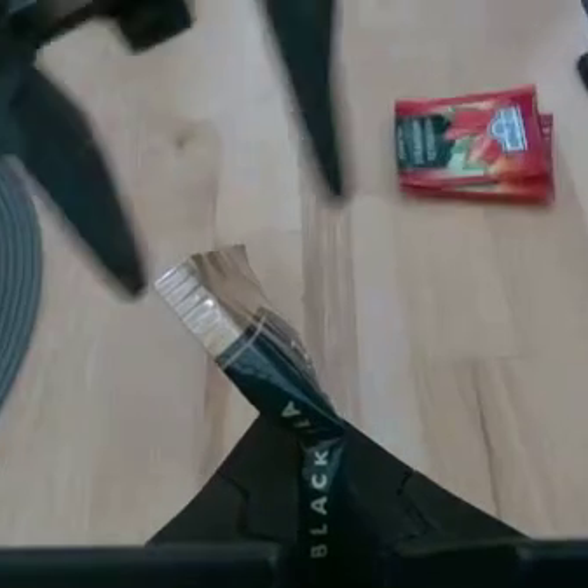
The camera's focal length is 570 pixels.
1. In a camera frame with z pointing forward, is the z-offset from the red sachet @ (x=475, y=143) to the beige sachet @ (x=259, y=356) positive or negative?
negative
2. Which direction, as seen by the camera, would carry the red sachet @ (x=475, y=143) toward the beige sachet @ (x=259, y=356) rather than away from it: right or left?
left
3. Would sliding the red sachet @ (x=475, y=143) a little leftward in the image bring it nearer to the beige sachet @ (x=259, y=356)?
yes
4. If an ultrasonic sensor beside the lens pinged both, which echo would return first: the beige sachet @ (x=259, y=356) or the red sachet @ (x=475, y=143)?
the beige sachet
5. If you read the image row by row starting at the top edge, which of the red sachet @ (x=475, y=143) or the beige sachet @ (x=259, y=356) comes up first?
the red sachet
